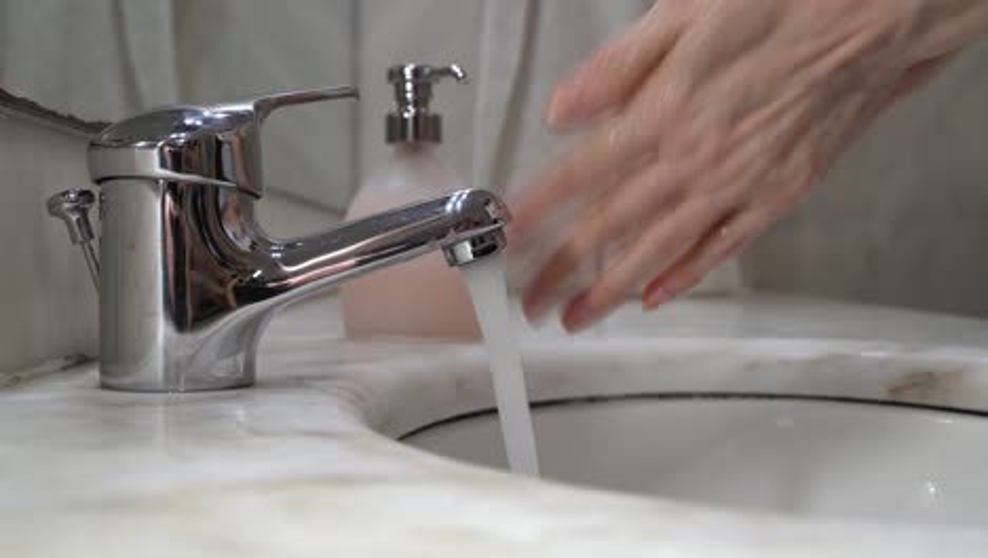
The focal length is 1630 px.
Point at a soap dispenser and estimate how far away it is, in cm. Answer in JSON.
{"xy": [404, 184], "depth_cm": 95.6}
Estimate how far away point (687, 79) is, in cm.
76.5
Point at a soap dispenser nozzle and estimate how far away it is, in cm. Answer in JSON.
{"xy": [416, 102], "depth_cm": 93.7}
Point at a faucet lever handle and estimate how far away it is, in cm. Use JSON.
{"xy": [300, 98], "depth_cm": 73.1}
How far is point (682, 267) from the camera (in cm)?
82.1
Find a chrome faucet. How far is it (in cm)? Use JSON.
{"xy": [220, 248], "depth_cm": 70.1}
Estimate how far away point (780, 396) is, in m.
0.883
